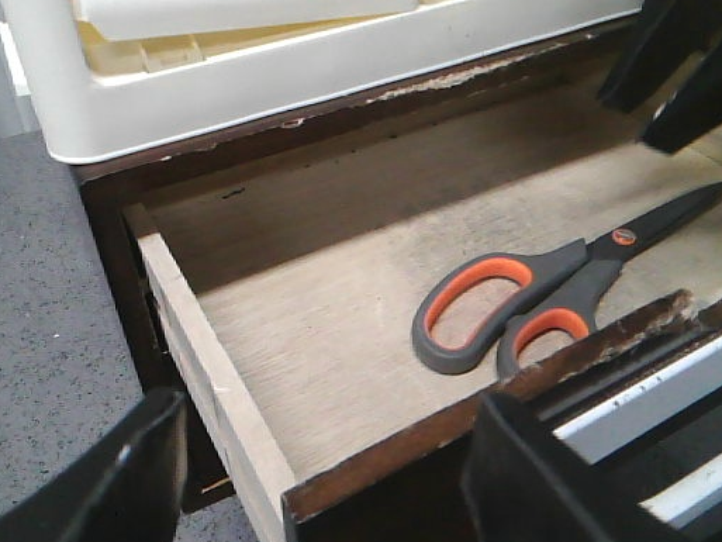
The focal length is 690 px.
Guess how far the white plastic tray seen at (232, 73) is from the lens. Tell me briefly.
25.5 cm, roughly.
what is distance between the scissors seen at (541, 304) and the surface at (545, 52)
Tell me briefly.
Roughly 11.2 cm.
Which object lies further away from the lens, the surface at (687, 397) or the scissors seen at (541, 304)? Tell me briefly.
the scissors seen at (541, 304)
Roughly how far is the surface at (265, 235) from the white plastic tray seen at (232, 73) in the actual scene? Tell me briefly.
It comes to 12.2 cm.
